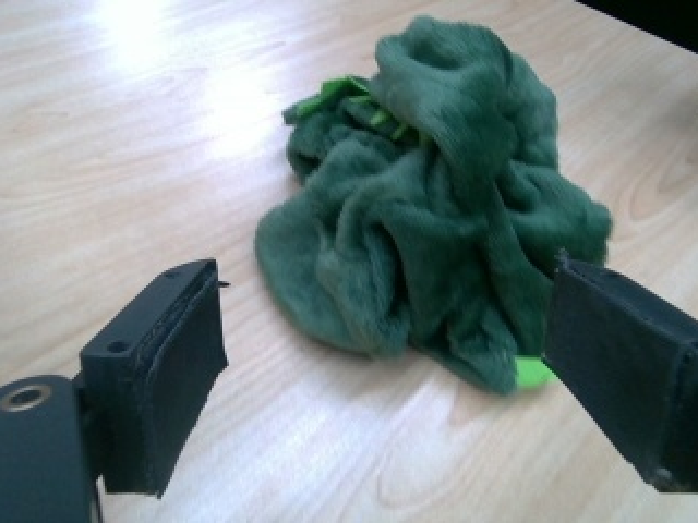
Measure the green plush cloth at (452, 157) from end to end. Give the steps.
Physical size ≈ 12.7 cm
Opposite edges: (398, 353), (488, 32)
Apparent size = √((488 - 398)² + (353 - 32)²) = 333 px
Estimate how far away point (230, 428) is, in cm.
17.8
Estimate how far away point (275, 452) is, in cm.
17.4
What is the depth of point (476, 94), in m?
0.160
